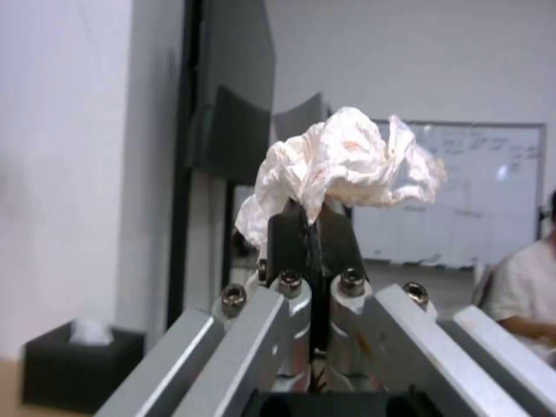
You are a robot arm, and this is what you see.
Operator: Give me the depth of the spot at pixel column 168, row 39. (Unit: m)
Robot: 0.82
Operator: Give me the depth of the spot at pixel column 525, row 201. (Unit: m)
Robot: 2.42
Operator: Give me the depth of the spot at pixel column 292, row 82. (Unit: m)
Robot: 2.69
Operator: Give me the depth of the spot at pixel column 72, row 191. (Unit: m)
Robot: 0.71
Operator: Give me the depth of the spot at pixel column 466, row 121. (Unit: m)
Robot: 2.49
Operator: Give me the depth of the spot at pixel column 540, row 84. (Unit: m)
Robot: 2.42
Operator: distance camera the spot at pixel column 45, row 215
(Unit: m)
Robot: 0.72
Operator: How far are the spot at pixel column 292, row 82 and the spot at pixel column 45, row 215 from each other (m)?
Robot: 2.28
